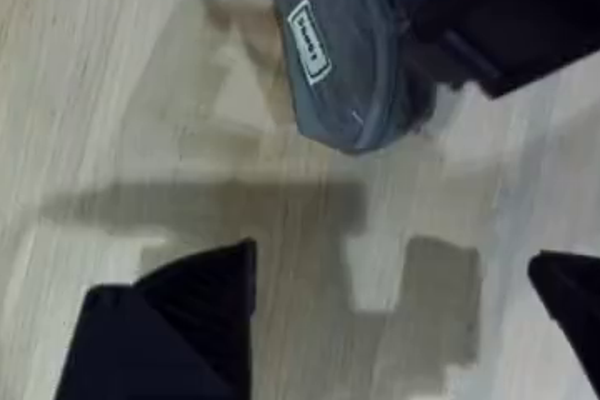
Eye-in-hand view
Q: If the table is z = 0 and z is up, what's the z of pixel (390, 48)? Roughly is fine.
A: 9 cm.
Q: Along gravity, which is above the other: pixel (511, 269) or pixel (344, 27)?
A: Pixel (344, 27).
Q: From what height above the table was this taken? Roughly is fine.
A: 34 cm.
